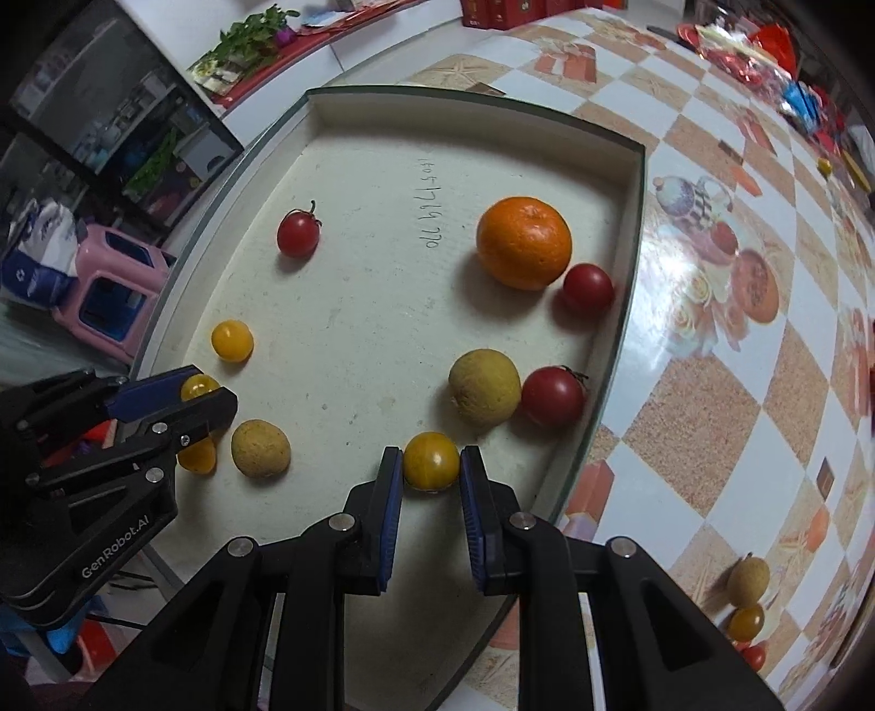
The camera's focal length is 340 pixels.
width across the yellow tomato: 2.0 centimeters
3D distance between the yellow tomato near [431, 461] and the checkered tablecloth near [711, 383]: 13.5 centimeters
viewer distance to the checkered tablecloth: 11.7 centimeters
